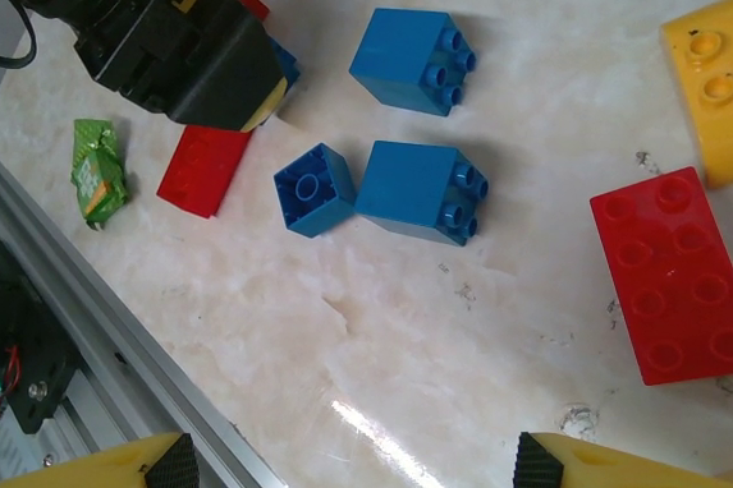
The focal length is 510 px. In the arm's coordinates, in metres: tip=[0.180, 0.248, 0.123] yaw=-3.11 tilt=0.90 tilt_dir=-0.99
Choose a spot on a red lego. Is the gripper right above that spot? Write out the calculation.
Red lego: at (688, 320)
Where the gripper would land: (525, 434)
Offset right in the picture ~ 0.056 m
Offset up in the picture ~ 0.034 m
Picture right, in the arm's axes = (cos(yaw), sin(yaw)) = (cos(-3.11), sin(-3.11)) = (-1.000, -0.032)
Picture up, in the arm's axes = (-sin(yaw), cos(yaw)) = (0.032, -1.000)
Move = offset right * picture right + offset up * picture up = 0.056 * (-1.000, -0.032) + 0.034 * (0.032, -1.000) = (-0.055, -0.036) m
Target = tip + move = (0.180, 0.248) + (-0.055, -0.036) = (0.125, 0.212) m
Length of the move = sqrt((-0.055)**2 + (-0.036)**2) = 0.066 m
Lined up (within 0.02 m)? 0.066 >= 0.02, so no
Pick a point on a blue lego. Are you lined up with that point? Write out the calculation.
Blue lego: at (412, 61)
Where the gripper would land: (525, 434)
Offset right in the picture ~ -0.021 m
Offset up in the picture ~ 0.148 m
Picture right, in the arm's axes = (cos(yaw), sin(yaw)) = (cos(-3.11), sin(-3.11)) = (-1.000, -0.032)
Picture up, in the arm's axes = (-sin(yaw), cos(yaw)) = (0.032, -1.000)
Move = offset right * picture right + offset up * picture up = -0.021 * (-1.000, -0.032) + 0.148 * (0.032, -1.000) = (0.026, -0.147) m
Target = tip + move = (0.180, 0.248) + (0.026, -0.147) = (0.206, 0.101) m
Length of the move = sqrt(0.026**2 + (-0.147)**2) = 0.149 m
Lined up (within 0.02 m)? 0.149 >= 0.02, so no
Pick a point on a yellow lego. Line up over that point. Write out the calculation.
Yellow lego: at (714, 45)
Where the gripper would land: (525, 434)
Offset right in the picture ~ 0.077 m
Offset up in the picture ~ 0.120 m
Picture right, in the arm's axes = (cos(yaw), sin(yaw)) = (cos(-3.11), sin(-3.11)) = (-1.000, -0.032)
Picture up, in the arm's axes = (-sin(yaw), cos(yaw)) = (0.032, -1.000)
Move = offset right * picture right + offset up * picture up = 0.077 * (-1.000, -0.032) + 0.120 * (0.032, -1.000) = (-0.073, -0.122) m
Target = tip + move = (0.180, 0.248) + (-0.073, -0.122) = (0.107, 0.126) m
Length of the move = sqrt((-0.073)**2 + (-0.122)**2) = 0.142 m
Lined up before moving (within 0.02 m)? 0.142 >= 0.02, so no
